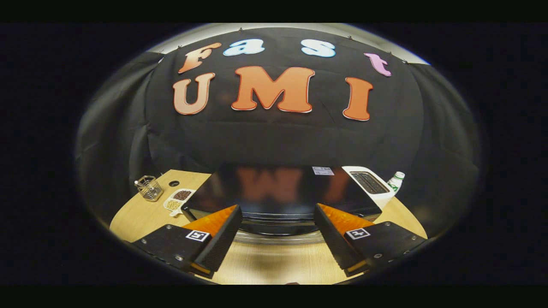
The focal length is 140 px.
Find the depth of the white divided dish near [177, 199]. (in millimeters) 457 millimeters
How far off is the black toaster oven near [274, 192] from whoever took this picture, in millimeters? 293 millimeters
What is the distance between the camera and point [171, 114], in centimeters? 67.3 centimeters
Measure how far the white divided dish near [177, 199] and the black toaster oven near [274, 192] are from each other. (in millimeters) 455 millimeters
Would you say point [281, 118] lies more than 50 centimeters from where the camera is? yes
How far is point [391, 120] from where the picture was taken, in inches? 23.8 inches
